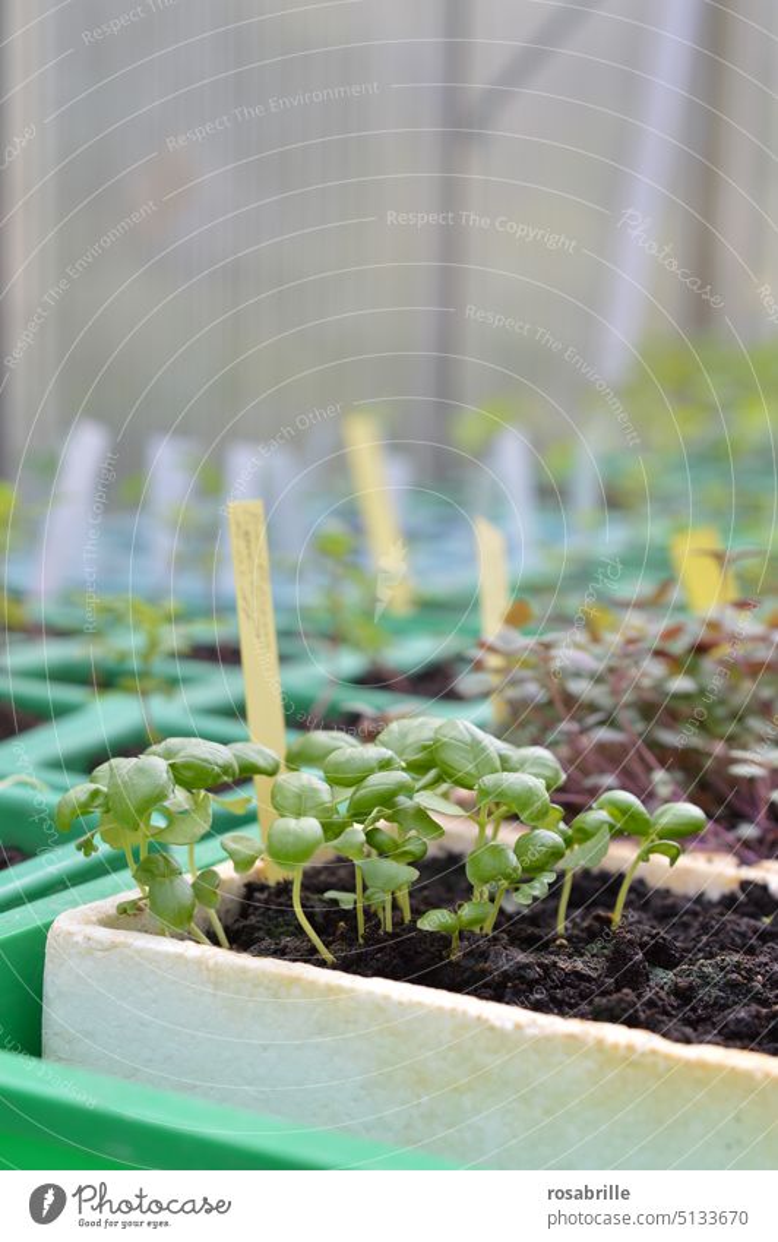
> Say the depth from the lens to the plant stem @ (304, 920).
Close to 44.4 cm.
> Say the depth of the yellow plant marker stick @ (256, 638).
Close to 50.6 cm.
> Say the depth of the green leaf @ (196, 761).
Close to 43.3 cm.
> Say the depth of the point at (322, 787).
Close to 43.5 cm.
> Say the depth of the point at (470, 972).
Close to 44.3 cm.
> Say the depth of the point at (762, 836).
Close to 57.7 cm.
